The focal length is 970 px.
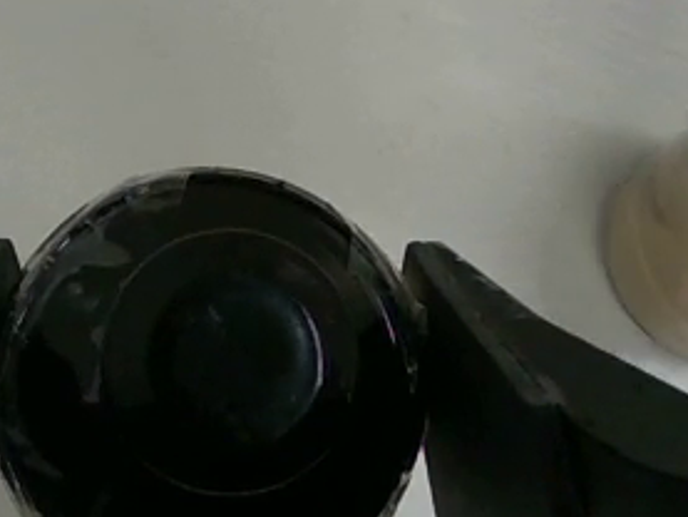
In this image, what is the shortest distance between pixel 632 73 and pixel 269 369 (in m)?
0.22

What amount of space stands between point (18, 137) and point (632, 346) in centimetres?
18.3

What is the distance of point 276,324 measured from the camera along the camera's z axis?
118mm

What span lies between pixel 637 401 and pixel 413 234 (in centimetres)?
19.3

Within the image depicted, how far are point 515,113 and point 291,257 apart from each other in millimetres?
187

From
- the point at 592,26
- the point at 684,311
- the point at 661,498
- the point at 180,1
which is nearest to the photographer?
the point at 661,498

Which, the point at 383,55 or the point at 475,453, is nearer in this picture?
the point at 475,453

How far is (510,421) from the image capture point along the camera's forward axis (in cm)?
9.4

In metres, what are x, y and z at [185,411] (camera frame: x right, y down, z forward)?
(-0.019, 0.018, 0.116)

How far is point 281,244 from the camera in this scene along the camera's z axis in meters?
0.12

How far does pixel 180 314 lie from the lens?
117mm

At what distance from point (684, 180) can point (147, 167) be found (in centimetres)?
14.1

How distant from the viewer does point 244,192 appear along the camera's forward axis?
0.12 m

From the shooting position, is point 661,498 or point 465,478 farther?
point 465,478

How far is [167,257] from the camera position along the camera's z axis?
0.388 ft

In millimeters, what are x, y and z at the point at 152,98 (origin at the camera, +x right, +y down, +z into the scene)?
(-56, -47, 276)

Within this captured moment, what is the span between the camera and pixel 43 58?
273 millimetres

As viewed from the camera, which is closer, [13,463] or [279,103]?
[13,463]

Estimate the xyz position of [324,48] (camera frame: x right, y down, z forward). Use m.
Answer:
(-0.006, -0.063, 0.288)

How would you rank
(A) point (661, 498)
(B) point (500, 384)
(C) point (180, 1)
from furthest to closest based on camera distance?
(C) point (180, 1) > (B) point (500, 384) > (A) point (661, 498)

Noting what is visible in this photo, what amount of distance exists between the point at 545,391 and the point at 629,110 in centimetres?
22.8

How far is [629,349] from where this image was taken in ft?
0.93

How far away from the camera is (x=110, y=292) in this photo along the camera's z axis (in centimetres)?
11.7
